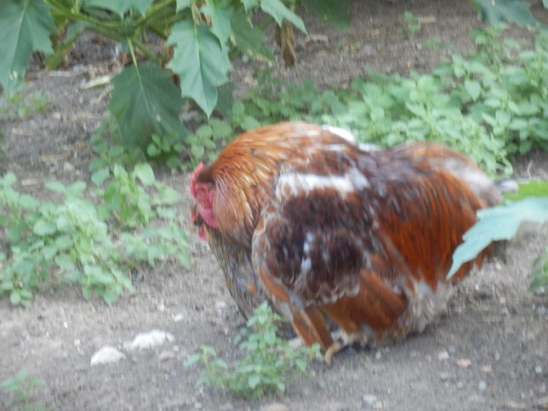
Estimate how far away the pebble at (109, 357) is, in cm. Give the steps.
Endpoints: (90, 360), (124, 354)
Actual span ~ 4.7 cm
Apparent span = sqrt((124 - 90)**2 + (360 - 354)**2) = 35 px
Focal length ~ 3130 px
Distance = focal length * actual span / apparent span = 3130 * 4.7 / 35 = 420.3 cm
